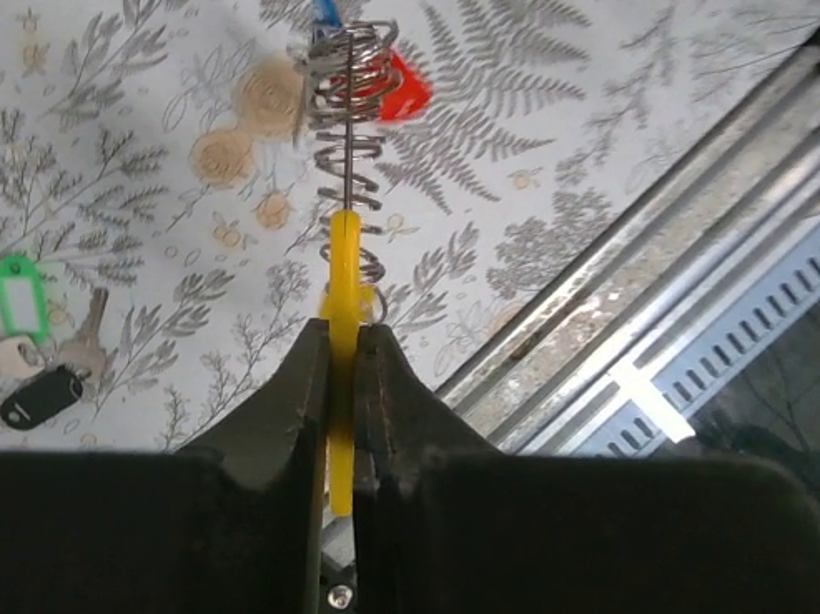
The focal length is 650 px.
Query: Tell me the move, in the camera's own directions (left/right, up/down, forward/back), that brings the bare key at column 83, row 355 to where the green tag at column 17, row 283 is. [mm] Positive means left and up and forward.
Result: [27, 39, -16]
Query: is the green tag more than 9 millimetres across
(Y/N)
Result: Y
